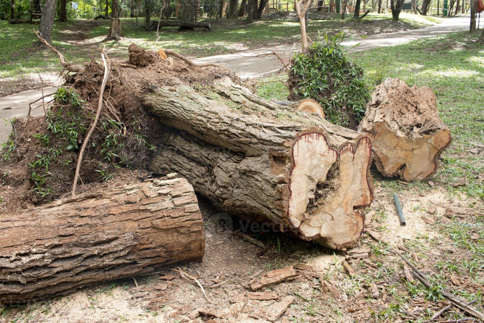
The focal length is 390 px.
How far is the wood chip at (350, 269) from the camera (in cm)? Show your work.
Edge pixels: (342, 261), (355, 276)
True size ≈ 17.9 cm
Apparent size = √((355 - 342)² + (276 - 261)²) = 20 px
Distance from the camera = focal length · true size / apparent size = 390 · 17.9 / 20 = 349.0 cm
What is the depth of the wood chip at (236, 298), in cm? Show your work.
Edge pixels: (229, 301), (245, 296)
True size ≈ 14.0 cm
Apparent size = √((245 - 229)² + (301 - 296)²) = 17 px
Distance from the camera = focal length · true size / apparent size = 390 · 14.0 / 17 = 321.2 cm
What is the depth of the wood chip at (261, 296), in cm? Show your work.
Edge pixels: (247, 295), (279, 296)
True size ≈ 26.4 cm
Apparent size = √((279 - 247)² + (296 - 295)²) = 32 px
Distance from the camera = focal length · true size / apparent size = 390 · 26.4 / 32 = 321.8 cm
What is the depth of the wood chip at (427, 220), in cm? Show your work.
Edge pixels: (420, 217), (434, 222)
True size ≈ 16.2 cm
Apparent size = √((434 - 420)² + (222 - 217)²) = 15 px
Distance from the camera = focal length · true size / apparent size = 390 · 16.2 / 15 = 421.2 cm
